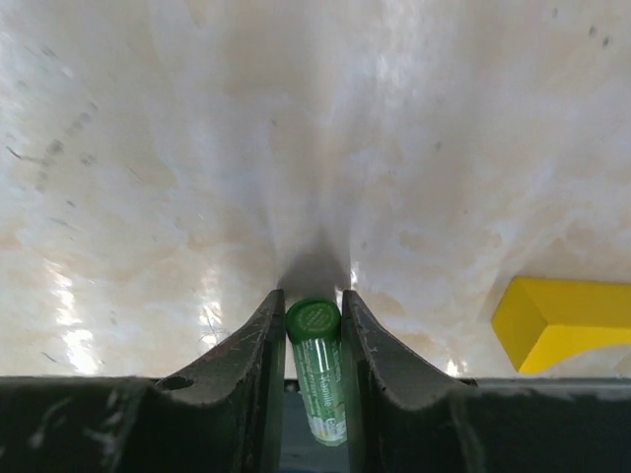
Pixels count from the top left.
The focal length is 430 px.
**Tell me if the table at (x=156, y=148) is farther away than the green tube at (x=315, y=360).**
no

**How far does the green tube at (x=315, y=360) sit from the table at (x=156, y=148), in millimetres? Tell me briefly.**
About 83 mm apart.

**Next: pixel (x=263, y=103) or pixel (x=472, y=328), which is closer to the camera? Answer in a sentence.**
Pixel (x=263, y=103) sits closer.

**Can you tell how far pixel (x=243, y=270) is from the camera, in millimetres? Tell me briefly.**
Around 144 mm.

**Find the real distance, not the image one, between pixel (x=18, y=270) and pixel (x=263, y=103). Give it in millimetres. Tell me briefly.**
Somewhere around 96 mm.

